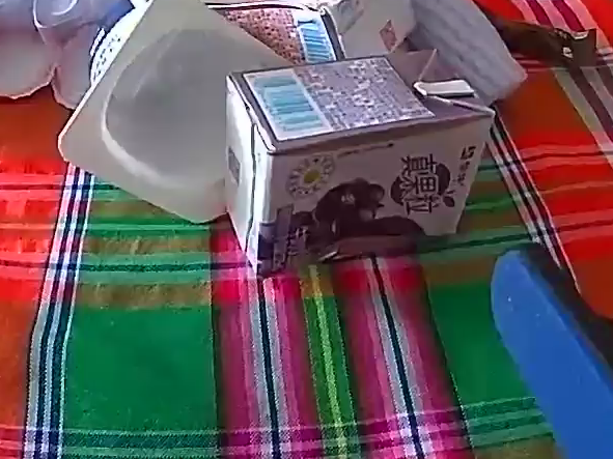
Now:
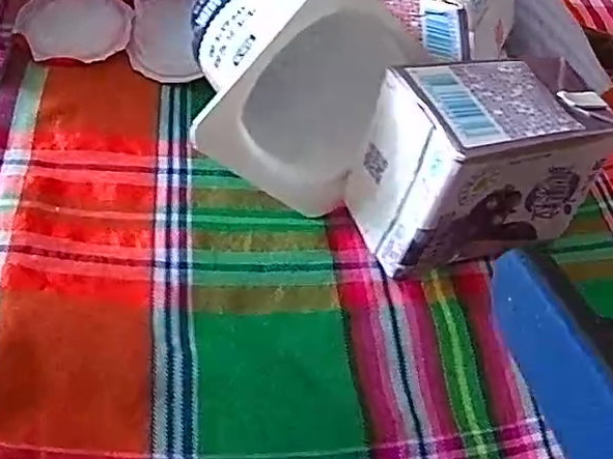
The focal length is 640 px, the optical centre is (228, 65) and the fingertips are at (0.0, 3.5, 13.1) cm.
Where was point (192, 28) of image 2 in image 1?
[88, 59]
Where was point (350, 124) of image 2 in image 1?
[212, 133]
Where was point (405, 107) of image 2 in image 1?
[239, 109]
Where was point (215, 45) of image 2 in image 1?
[94, 71]
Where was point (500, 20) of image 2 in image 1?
[389, 22]
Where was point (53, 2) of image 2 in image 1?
out of view
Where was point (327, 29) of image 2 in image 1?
[167, 46]
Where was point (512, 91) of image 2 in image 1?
[357, 86]
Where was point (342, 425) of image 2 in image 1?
[197, 410]
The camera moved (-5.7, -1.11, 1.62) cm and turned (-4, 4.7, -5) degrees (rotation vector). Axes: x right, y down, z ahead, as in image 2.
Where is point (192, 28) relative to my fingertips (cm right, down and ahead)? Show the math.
In image 1: (88, 59)
Lens distortion: small
With the camera's turn undone = (88, 59) rotated by (4, -4.7, 5) degrees = (34, -1)
Shift in x = 34 - 192 = -158 px
Pixels from centre = 34 - 228 = -194 px
Depth = (focal length * move right - pixels from centre * move ahead) / shift = (640 * (-5.7) - (-194) * 1.62) / (-158) = (-3648 - (-314.28)) / (-158) = -3333.72 / (-158) = 21.1 cm
Right of the camera = (x - centre x) * depth / focal length = (192 - 228) * 21.1 / 640 = -1.2 cm
Down from the camera = (y - centre y) * depth / focal length = (28 - 65) * 21.1 / 640 = -1.2 cm
From the fingertips = (right, down, depth) - fingertips = (-1.2, -1.2, 21.1) - (0.0, 3.5, 13.1) = (-1.2, -4.7, 8.0) cm
Would closing now pinch that exact spot? no
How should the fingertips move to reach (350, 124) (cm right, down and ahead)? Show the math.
In image 1: (212, 133)
Lens distortion: small
With the camera's turn undone = (212, 133) rotated by (4, -4.7, 5) degrees = (156, 84)
Shift in x = 156 - 350 = -194 px
Pixels from centre = 156 - 228 = -72 px
Depth = (focal length * move right - pixels from centre * move ahead) / shift = (640 * (-5.7) - (-72) * 1.62) / (-194) = (-3648 - (-116.64)) / (-194) = -3531.36 / (-194) = 18.2 cm
Right of the camera = (x - centre x) * depth / focal length = (350 - 228) * 18.2 / 640 = 3.5 cm
Down from the camera = (y - centre y) * depth / focal length = (124 - 65) * 18.2 / 640 = 1.7 cm
From the fingertips = (right, down, depth) - fingertips = (3.5, 1.7, 18.2) - (0.0, 3.5, 13.1) = (3.5, -1.8, 5.1) cm
Would closing now pinch that exact spot? no
